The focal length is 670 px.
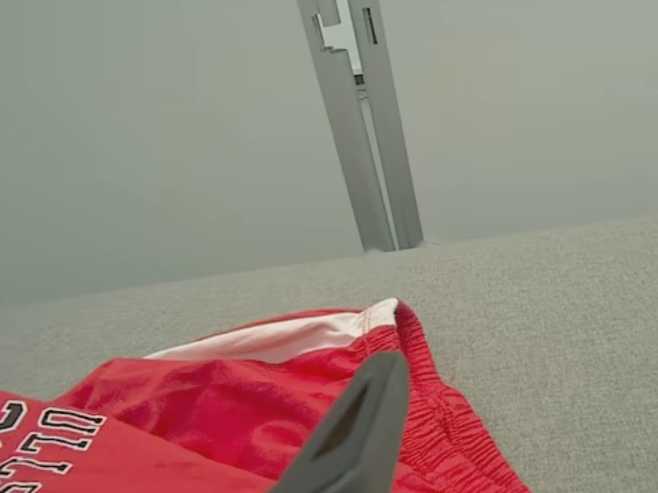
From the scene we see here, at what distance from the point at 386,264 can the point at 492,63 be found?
34.0cm

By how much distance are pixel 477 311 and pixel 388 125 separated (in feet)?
1.372

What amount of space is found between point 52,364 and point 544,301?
0.293 meters

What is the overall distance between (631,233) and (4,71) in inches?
25.97

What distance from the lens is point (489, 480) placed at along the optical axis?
24.5 centimetres

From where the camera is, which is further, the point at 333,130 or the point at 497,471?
the point at 333,130

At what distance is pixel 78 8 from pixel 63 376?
0.466 meters

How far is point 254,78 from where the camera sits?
0.766 metres

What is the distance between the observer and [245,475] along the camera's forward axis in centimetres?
25.9

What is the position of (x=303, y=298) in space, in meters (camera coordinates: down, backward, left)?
(0.035, -0.454, 0.015)

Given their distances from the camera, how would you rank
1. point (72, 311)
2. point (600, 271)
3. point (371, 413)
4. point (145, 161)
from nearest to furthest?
point (371, 413), point (600, 271), point (72, 311), point (145, 161)

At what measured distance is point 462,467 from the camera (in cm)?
25.3

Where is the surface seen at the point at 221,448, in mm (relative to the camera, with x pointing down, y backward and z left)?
(83, -290, 43)

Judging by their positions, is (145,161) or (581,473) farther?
(145,161)

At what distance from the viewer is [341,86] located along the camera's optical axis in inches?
29.78

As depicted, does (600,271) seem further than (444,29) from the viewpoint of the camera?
No

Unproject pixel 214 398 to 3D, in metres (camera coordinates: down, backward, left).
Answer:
(0.066, -0.307, 0.047)

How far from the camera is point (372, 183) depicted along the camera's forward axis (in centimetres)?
79.4

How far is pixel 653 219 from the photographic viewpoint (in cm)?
46.9

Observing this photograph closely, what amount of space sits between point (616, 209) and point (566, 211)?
0.060 meters

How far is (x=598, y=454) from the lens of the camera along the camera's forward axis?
259 millimetres

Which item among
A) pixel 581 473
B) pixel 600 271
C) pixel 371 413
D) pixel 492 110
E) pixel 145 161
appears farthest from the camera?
pixel 145 161

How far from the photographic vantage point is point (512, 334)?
1.160 ft
